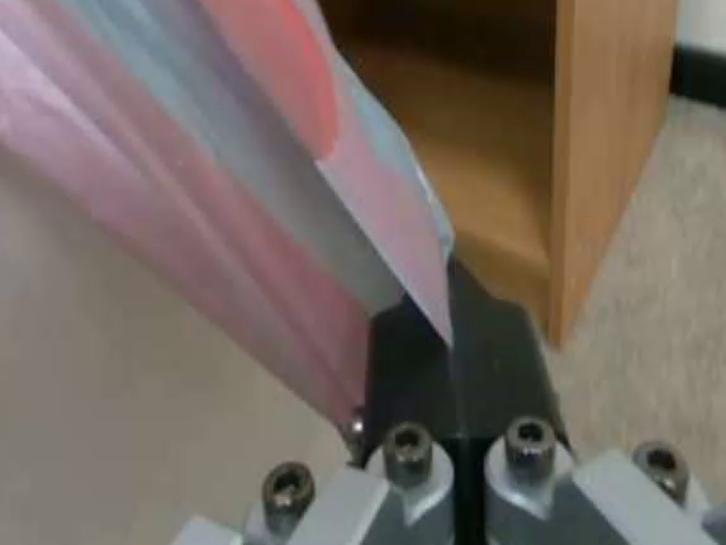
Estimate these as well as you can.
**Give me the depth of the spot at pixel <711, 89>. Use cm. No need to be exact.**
I'd estimate 73 cm.

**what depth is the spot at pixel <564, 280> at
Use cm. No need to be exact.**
It's roughly 53 cm from the lens.

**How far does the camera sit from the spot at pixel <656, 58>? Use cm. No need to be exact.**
Roughly 63 cm from the viewpoint.

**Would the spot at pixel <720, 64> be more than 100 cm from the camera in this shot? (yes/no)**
No.

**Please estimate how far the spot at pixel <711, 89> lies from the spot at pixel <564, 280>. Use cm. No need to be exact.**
Best guess: 37 cm.

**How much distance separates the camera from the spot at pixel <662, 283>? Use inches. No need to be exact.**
Maybe 23 in.

